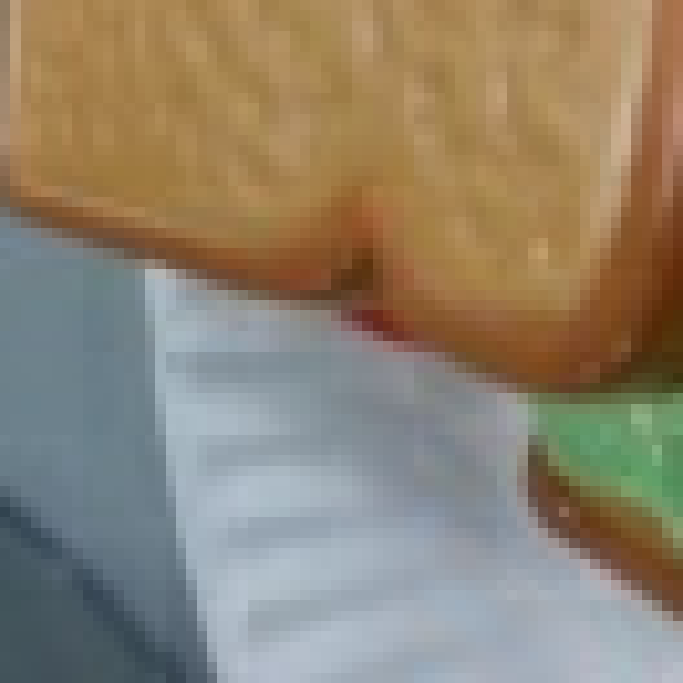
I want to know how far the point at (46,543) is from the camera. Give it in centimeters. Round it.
Around 23 cm.
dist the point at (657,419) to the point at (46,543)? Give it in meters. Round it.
It comes to 0.13 m.
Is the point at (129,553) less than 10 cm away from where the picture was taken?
No
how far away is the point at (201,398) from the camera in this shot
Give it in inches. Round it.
It's roughly 7 in from the lens.
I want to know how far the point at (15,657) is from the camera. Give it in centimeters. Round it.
Around 23 cm.
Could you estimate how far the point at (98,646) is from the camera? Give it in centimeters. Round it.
Looks like 22 cm.
